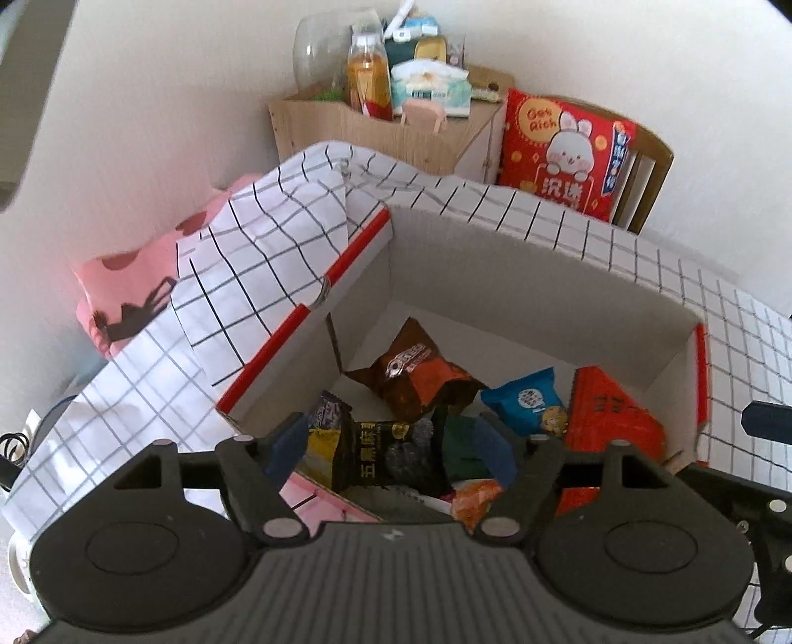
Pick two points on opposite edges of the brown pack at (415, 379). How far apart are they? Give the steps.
Physical size ≈ 5.4 cm
Edges: (389, 407), (440, 354)
Size in the image = sqrt((440 - 389)^2 + (407 - 354)^2) = 74 px
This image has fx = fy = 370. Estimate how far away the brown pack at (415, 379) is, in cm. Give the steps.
Distance = focal length * physical size / size in the image = 370 * 5.4 / 74 = 27.0 cm
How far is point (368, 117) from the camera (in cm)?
50.3
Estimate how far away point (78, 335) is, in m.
0.370
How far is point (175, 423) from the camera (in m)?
0.282
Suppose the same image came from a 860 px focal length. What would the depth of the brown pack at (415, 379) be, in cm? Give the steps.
Distance = focal length * physical size / size in the image = 860 * 5.4 / 74 = 62.8 cm
